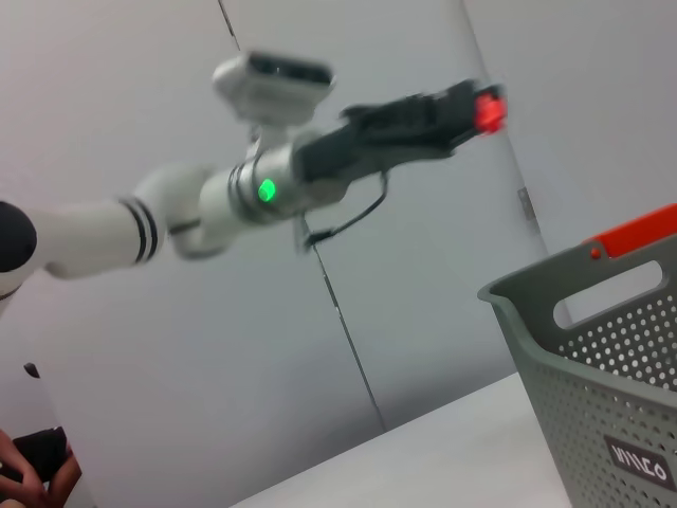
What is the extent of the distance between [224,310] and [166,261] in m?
0.10

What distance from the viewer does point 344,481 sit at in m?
0.73

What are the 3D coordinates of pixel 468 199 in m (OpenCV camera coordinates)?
(0.168, -0.077, 0.878)

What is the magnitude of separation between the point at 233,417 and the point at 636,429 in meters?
0.63

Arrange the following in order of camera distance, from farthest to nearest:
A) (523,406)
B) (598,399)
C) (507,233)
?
(507,233) > (523,406) > (598,399)

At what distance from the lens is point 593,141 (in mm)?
730

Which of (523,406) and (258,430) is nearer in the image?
(523,406)

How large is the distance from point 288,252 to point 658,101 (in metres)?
0.47

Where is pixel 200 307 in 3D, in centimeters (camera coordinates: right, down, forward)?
(-19.6, 7.0, 86.9)

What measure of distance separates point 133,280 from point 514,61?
22.44 inches

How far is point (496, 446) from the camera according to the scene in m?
0.68

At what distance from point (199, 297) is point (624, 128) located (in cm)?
55.9

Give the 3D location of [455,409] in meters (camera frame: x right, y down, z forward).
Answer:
(0.139, 0.194, 0.813)

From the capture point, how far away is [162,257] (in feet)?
2.81

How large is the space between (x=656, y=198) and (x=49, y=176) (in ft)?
2.39

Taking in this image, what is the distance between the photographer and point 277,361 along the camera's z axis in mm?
883

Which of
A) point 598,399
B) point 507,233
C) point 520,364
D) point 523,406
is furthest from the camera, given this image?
point 507,233

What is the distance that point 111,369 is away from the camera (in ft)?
2.86

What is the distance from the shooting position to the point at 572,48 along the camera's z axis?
0.72m

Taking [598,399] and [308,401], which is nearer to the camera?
[598,399]

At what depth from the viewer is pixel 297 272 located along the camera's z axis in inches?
34.34

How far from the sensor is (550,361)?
0.41m
